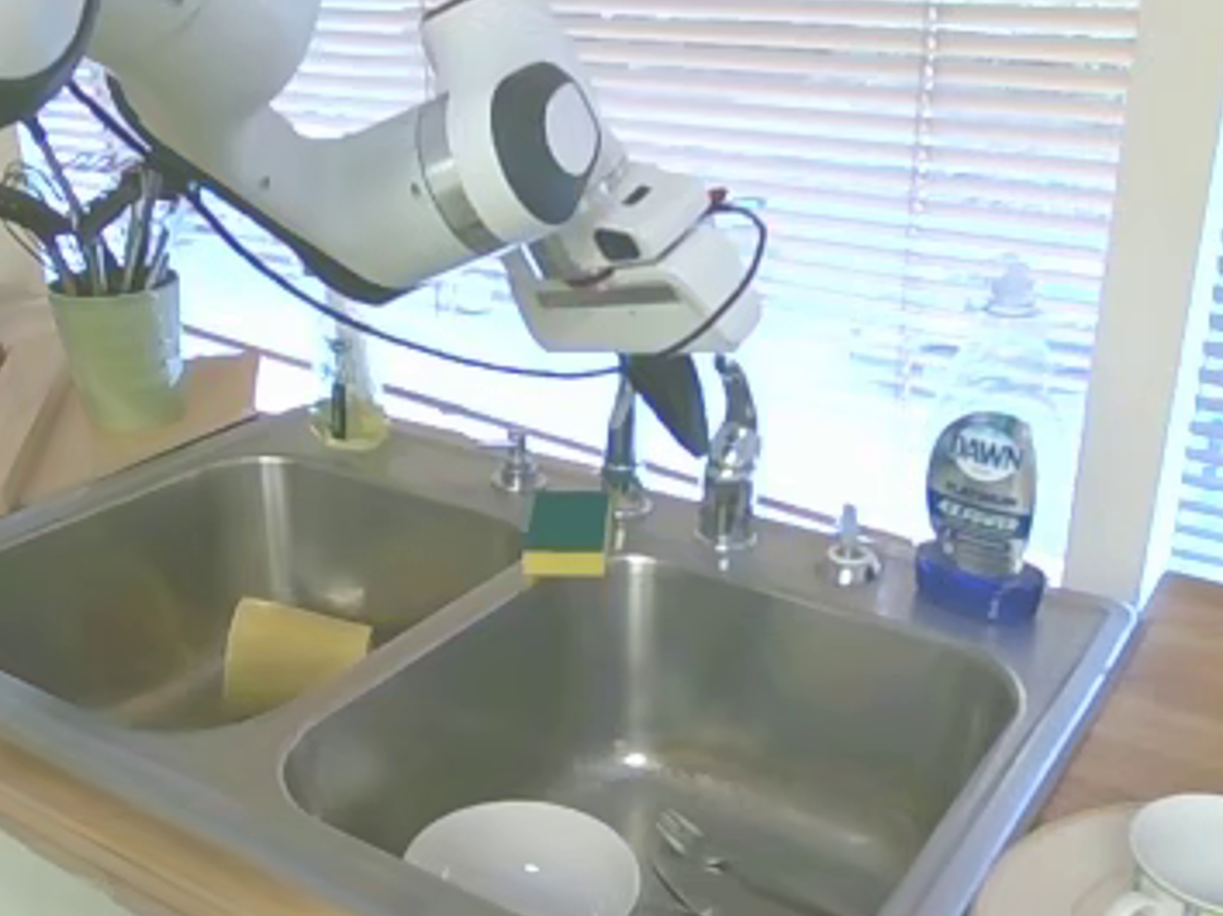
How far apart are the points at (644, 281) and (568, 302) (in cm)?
8.5
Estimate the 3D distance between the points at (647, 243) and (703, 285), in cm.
4.3
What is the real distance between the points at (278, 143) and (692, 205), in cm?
25.2
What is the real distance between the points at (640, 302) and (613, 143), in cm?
10.0
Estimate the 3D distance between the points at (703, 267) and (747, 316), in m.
0.045
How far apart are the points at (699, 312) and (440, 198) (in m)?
0.185
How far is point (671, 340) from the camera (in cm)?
87.8
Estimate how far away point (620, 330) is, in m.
0.907
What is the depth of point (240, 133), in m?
0.637
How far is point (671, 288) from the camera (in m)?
0.846
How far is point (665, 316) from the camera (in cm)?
86.5
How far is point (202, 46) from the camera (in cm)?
54.6
